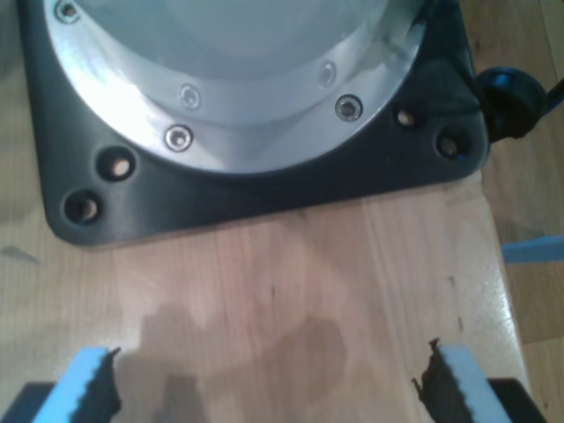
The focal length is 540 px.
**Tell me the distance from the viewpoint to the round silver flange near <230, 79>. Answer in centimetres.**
10.5 cm.

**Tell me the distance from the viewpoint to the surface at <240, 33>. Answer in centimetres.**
8.6 cm.

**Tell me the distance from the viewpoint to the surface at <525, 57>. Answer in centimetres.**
105.6 cm.

